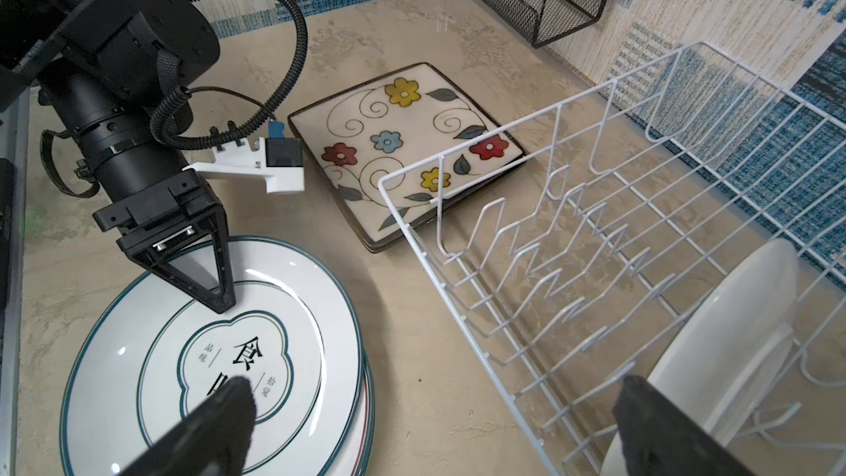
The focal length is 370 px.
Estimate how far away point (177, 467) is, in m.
0.07
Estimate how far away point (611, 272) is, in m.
0.41
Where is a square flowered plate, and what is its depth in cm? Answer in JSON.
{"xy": [384, 124], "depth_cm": 47.3}
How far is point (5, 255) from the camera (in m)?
0.38
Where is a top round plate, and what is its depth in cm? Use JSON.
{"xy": [163, 350], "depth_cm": 31.0}
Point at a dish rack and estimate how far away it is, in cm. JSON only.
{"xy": [691, 168], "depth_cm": 49.2}
